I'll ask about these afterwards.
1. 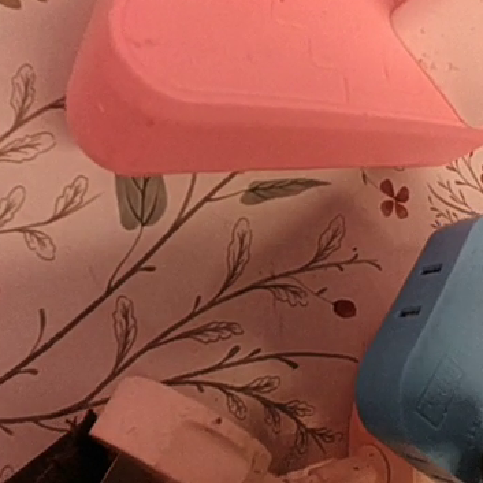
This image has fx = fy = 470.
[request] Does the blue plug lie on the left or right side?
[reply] Right.
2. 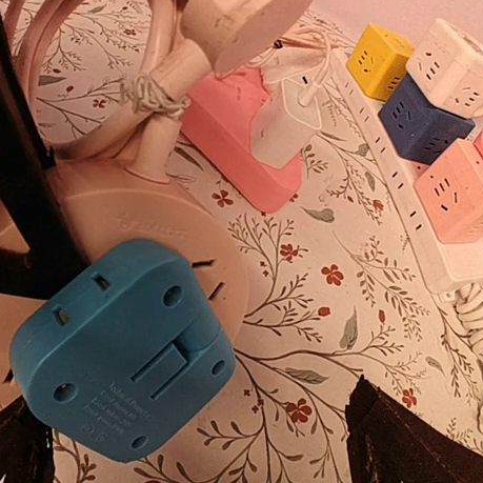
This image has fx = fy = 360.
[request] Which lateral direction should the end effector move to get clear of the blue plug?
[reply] Right.
